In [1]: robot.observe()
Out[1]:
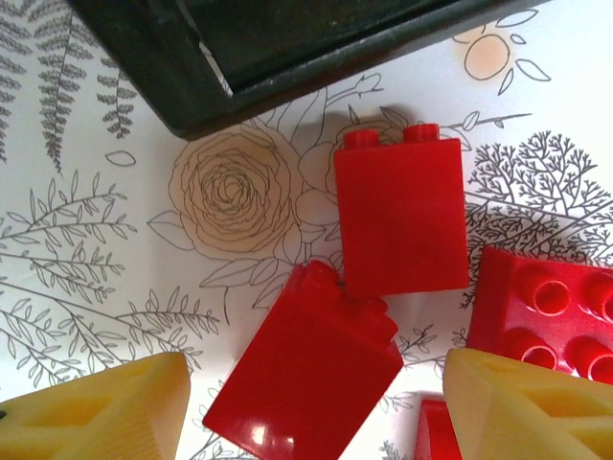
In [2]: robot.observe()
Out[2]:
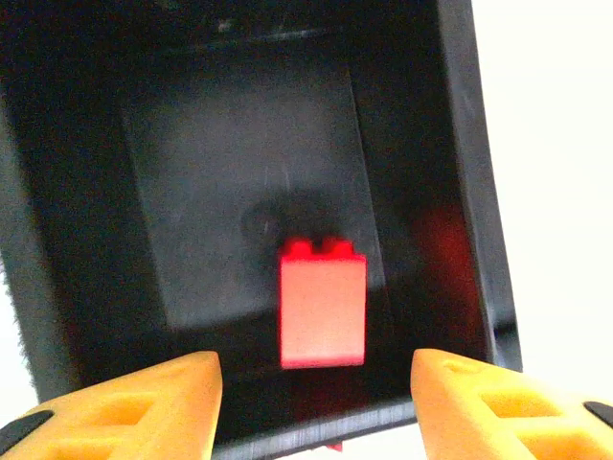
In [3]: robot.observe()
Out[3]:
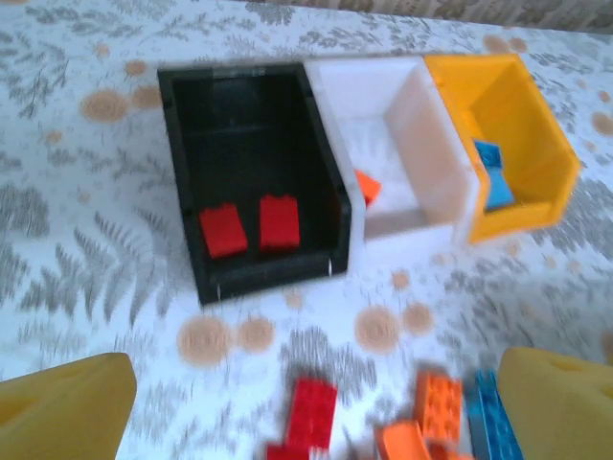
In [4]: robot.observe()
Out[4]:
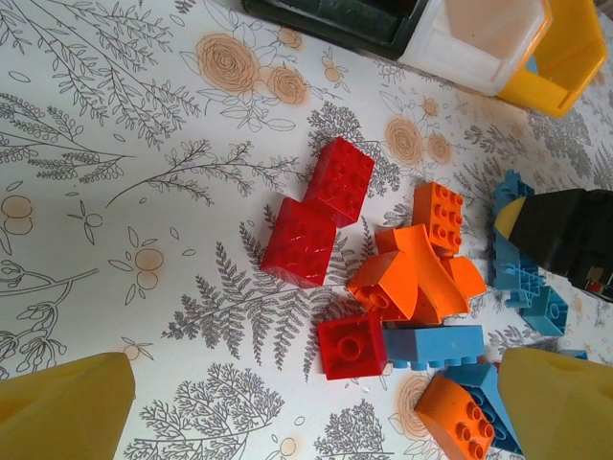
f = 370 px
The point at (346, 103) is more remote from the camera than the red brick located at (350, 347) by 2.4 in.
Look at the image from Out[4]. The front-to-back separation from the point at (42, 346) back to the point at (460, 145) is 7.3 in.
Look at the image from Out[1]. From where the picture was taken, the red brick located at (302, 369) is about 3.8 in away.
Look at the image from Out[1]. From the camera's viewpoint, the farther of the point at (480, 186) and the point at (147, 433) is the point at (480, 186).
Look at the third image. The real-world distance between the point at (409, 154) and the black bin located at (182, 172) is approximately 9.1 in.
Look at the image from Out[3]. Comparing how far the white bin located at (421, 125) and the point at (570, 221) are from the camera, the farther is the point at (570, 221).
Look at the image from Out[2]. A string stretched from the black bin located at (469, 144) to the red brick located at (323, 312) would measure 2.9 in.
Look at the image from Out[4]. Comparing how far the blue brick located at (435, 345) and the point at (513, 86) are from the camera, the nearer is the blue brick located at (435, 345).
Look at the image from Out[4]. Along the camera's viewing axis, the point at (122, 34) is 7.8 in out.
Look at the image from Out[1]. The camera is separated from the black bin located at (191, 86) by 2.8 in.
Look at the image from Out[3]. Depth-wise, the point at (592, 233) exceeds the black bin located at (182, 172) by 6.7 in.
